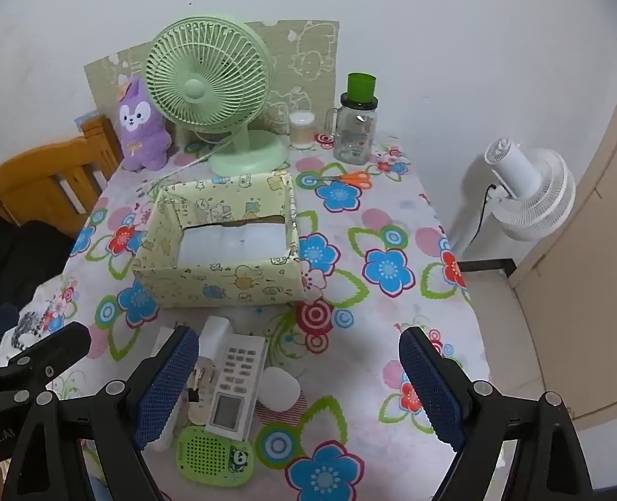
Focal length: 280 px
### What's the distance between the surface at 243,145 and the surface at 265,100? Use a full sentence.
The 3D distance between the surface at 243,145 and the surface at 265,100 comes to 16.0 cm.

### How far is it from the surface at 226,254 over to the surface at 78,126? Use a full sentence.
The estimated distance from the surface at 78,126 to the surface at 226,254 is 61.1 cm.

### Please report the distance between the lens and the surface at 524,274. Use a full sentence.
As far as I can tell, the surface at 524,274 is 108.4 cm from the camera.

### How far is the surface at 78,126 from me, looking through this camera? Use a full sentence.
From where the picture was taken, the surface at 78,126 is about 50.3 cm away.

